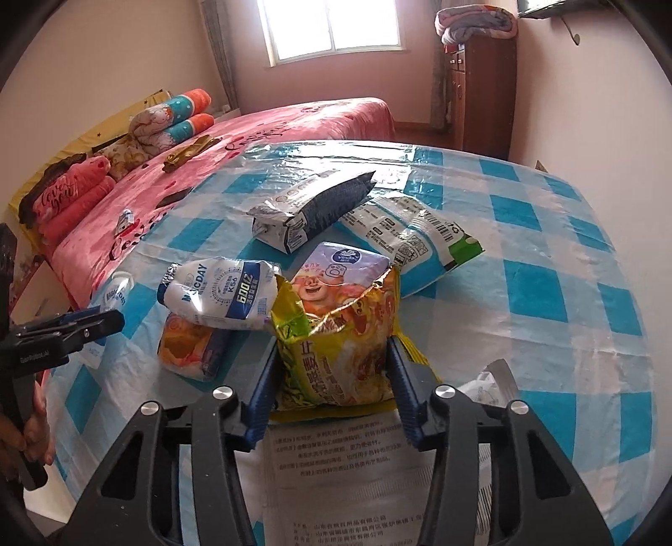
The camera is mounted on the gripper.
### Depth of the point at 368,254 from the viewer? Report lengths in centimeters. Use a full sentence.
The image puts the point at 368,254 at a depth of 16.8 centimetres.

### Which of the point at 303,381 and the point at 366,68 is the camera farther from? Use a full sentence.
From the camera's viewpoint, the farther of the point at 303,381 and the point at 366,68 is the point at 366,68.

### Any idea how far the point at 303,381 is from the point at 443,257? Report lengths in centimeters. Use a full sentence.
Between the point at 303,381 and the point at 443,257, the distance is 12.2 centimetres.

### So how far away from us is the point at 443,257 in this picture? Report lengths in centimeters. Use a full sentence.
In camera coordinates, the point at 443,257 has a depth of 16.6 centimetres.

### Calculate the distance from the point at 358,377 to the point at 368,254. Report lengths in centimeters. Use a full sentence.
Measured in 3D, the distance from the point at 358,377 to the point at 368,254 is 8.6 centimetres.

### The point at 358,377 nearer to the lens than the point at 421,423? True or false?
False

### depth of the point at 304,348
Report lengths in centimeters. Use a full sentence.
The point at 304,348 sits 9.9 centimetres from the camera.

